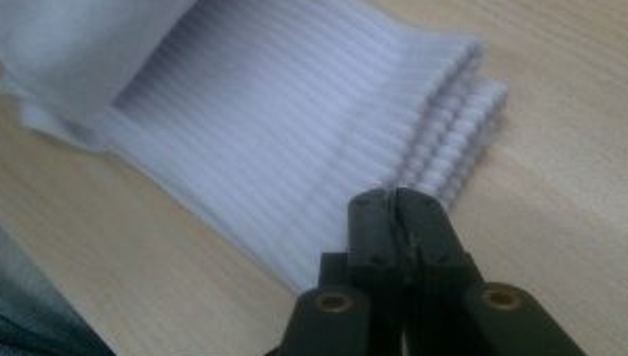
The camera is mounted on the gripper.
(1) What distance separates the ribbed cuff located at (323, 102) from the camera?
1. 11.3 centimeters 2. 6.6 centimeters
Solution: 1
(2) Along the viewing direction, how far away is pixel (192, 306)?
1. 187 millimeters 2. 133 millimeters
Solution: 2
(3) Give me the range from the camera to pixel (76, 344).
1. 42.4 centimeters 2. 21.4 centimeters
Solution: 2
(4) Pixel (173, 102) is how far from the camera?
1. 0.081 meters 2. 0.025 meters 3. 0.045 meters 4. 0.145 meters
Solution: 4
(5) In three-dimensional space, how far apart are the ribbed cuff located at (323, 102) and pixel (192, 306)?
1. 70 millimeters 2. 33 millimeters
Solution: 1
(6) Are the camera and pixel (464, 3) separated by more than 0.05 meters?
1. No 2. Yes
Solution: 2
